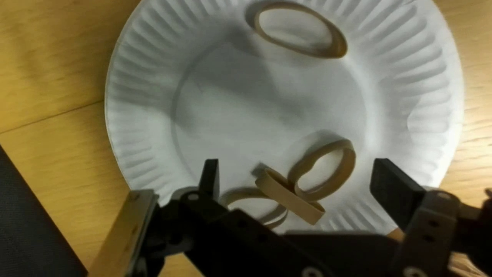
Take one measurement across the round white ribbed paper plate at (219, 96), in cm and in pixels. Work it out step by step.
True size ≈ 23.3 cm
Edges: (106, 116), (462, 116)
Size in pixels = 462 - 106 = 356 px
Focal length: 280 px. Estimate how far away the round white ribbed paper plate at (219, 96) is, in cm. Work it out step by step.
Distance = focal length × true size / size in pixels = 280 × 23.3 / 356 = 18.3 cm
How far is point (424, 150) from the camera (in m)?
0.18
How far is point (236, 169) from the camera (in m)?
0.21
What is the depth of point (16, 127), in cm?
23.4
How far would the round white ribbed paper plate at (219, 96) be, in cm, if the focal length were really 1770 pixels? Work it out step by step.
Distance = focal length × true size / size in pixels = 1770 × 23.3 / 356 = 115.8 cm
